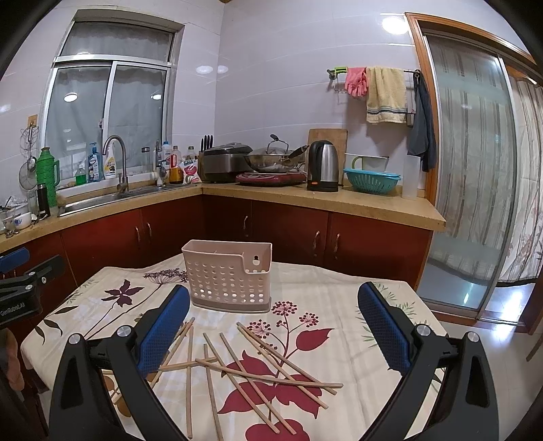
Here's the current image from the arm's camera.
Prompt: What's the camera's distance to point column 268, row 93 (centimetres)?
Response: around 131.9 centimetres

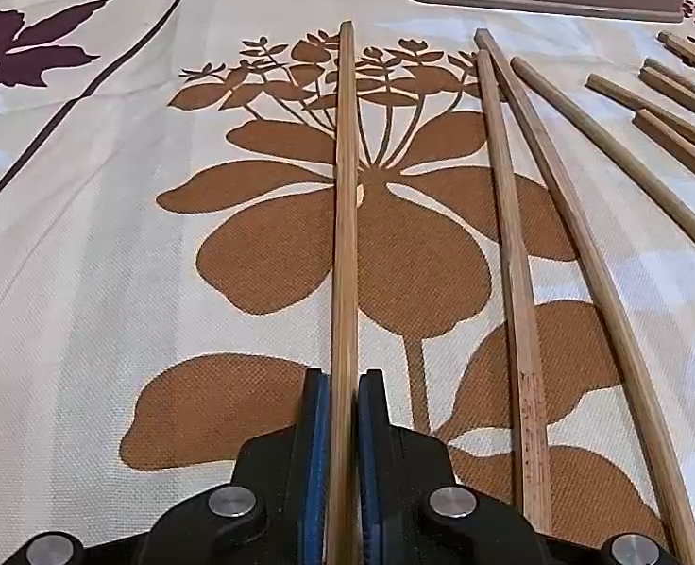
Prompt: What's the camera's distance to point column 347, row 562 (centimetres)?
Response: around 10.6 centimetres

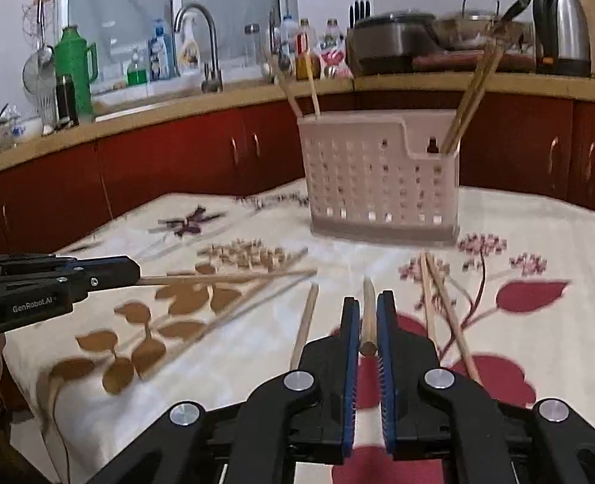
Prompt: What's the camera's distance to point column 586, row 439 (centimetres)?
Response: around 4.7 centimetres

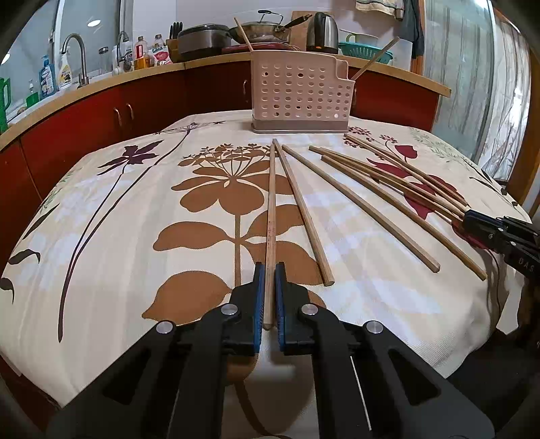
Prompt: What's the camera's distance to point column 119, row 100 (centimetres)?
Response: around 49.9 centimetres

